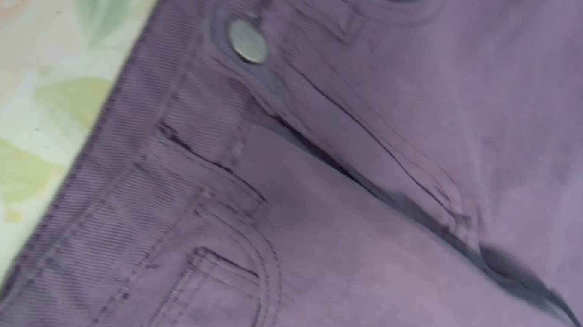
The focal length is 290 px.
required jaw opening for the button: 1.5cm
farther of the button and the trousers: The trousers
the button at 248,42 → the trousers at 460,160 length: 13.4cm
